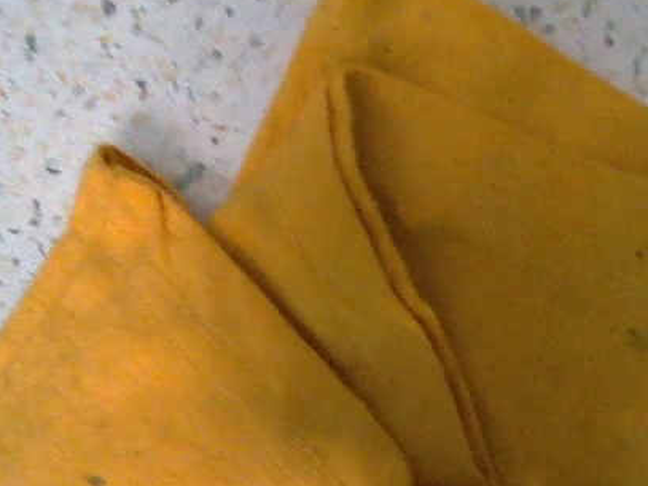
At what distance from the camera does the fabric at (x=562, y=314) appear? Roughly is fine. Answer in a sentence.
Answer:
The distance from the camera to the fabric at (x=562, y=314) comes out to 0.10 meters.
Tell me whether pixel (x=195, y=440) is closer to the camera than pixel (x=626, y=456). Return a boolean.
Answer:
False
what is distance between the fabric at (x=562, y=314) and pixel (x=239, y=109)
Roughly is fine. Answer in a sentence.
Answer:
The estimated distance from pixel (x=239, y=109) to the fabric at (x=562, y=314) is 0.07 meters.
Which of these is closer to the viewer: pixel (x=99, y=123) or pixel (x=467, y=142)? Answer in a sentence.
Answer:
Comparing pixel (x=99, y=123) and pixel (x=467, y=142), the smaller distance from the camera belongs to pixel (x=467, y=142).
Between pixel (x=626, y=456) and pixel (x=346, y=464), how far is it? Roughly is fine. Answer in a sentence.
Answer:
Measured in 3D, the distance from pixel (x=346, y=464) to pixel (x=626, y=456) is 0.05 meters.
